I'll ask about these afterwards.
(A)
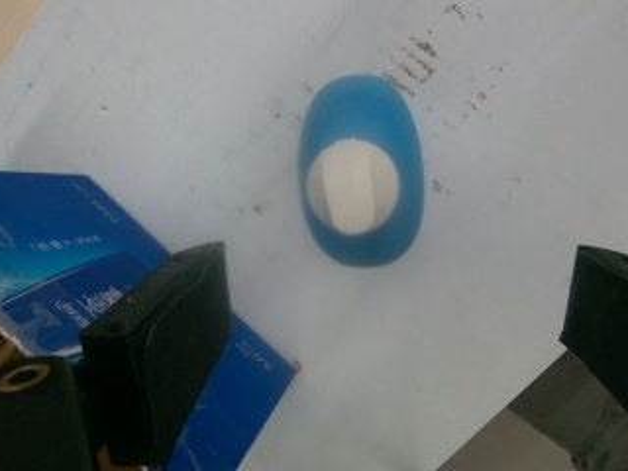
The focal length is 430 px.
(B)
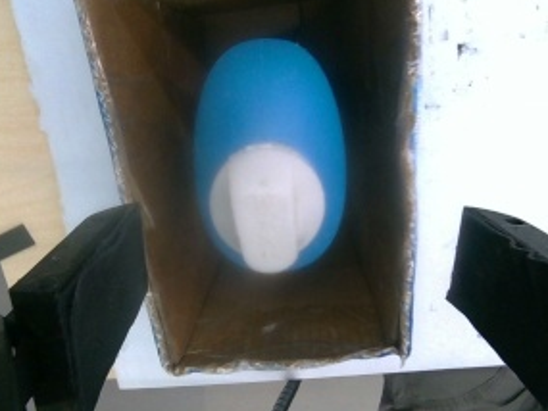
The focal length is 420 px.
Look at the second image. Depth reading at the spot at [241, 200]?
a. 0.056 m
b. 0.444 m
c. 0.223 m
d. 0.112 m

d.

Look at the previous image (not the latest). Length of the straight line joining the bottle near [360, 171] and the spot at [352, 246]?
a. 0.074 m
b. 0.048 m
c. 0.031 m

c.

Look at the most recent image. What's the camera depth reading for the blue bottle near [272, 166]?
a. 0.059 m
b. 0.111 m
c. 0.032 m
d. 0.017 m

b.

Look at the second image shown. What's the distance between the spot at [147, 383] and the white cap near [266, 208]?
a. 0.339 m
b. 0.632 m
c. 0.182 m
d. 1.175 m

a.

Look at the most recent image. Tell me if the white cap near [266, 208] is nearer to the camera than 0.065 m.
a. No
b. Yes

a.

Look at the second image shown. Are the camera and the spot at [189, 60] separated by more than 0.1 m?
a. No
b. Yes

b.

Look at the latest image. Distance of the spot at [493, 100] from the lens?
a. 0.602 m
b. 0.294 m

b.

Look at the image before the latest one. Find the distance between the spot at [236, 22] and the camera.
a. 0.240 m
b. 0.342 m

b.

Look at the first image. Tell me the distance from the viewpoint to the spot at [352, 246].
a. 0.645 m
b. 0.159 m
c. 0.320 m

b.

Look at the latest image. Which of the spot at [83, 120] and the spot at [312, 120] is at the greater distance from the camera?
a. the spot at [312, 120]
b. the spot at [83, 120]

b.

